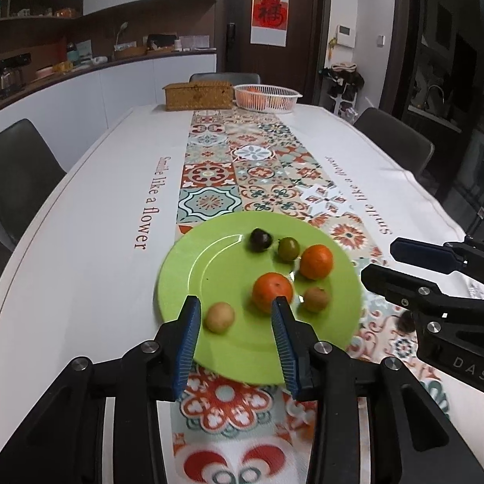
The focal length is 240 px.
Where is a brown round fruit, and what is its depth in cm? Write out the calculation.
Position in the image: (315, 297)
Edges: (308, 311), (322, 288)
Size in pixels = √((322 − 308)² + (311 − 288)²) = 27 px
Real size ≈ 2.6 cm
Depth = focal length × real size / size in pixels = 240 × 2.6 / 27 = 23.1 cm
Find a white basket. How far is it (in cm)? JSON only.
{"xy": [252, 97], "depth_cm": 76.8}
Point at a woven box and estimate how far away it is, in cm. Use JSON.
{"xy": [213, 95], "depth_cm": 76.4}
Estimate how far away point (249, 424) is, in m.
0.161
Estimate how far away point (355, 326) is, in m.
0.207
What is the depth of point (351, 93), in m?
1.600
